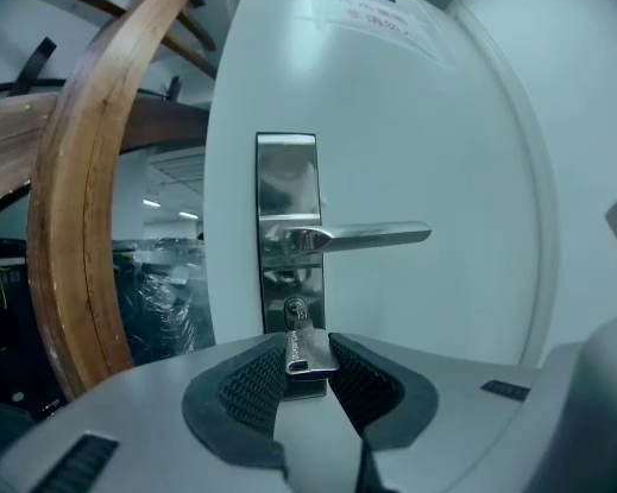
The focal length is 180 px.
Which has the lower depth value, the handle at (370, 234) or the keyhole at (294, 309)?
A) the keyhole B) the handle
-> B
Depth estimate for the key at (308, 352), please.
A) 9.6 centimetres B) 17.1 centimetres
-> A
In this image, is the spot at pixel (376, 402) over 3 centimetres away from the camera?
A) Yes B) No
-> A
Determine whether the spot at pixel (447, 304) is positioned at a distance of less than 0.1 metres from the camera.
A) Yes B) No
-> B
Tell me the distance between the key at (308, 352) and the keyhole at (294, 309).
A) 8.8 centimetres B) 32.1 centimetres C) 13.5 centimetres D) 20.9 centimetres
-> A
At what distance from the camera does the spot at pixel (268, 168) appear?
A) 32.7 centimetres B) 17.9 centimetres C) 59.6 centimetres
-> B
